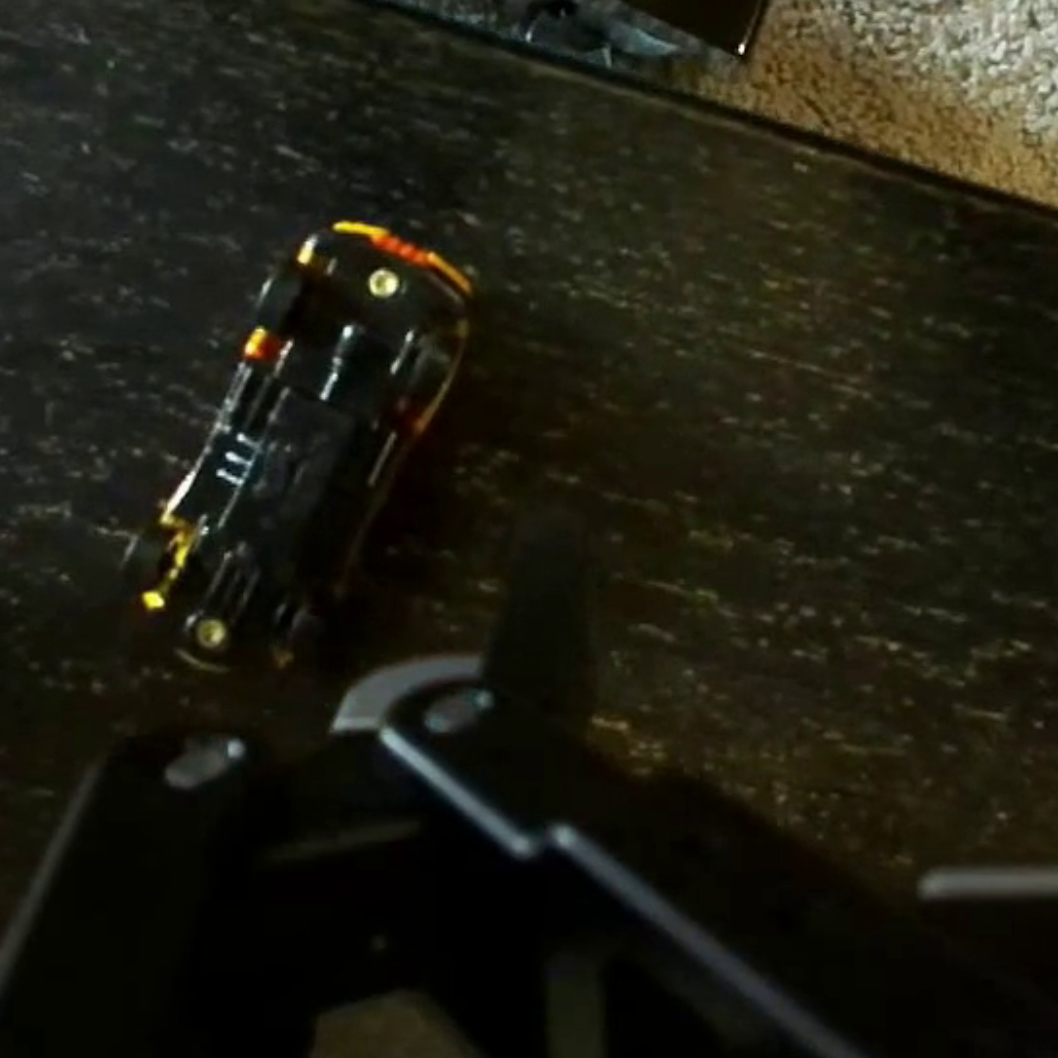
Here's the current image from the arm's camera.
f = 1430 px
Compared to 1 cm, is the toy car wider?
Options: Yes | No
Answer: Yes
Estimate the actual length of the toy car.
Options: 14.2 cm | 7.6 cm
Answer: 7.6 cm
From the camera, how far is the toy car?
Options: 22.2 cm | 41.3 cm | 76.6 cm
Answer: 22.2 cm
